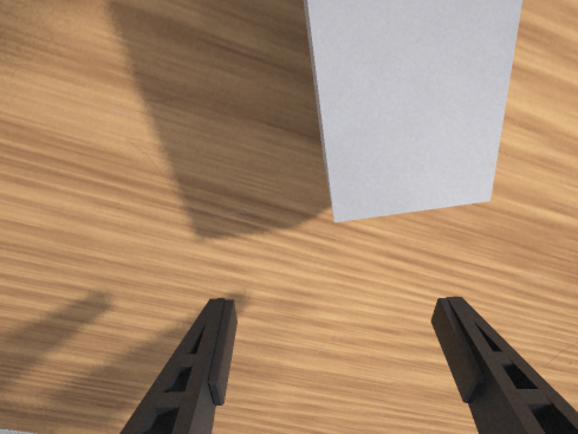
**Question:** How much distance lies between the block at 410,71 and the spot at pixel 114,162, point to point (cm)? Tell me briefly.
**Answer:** Around 10 cm.

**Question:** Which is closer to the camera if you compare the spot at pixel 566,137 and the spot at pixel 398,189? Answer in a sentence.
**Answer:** That would be the spot at pixel 398,189.

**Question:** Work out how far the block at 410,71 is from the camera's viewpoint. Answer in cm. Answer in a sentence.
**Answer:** Its depth is about 7 cm.

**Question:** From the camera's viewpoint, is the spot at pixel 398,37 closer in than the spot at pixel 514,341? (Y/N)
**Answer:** Y

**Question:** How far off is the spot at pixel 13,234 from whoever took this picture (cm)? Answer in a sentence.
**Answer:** That's 14 cm.

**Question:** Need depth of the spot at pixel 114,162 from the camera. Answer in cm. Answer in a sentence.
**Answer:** Its depth is about 13 cm.

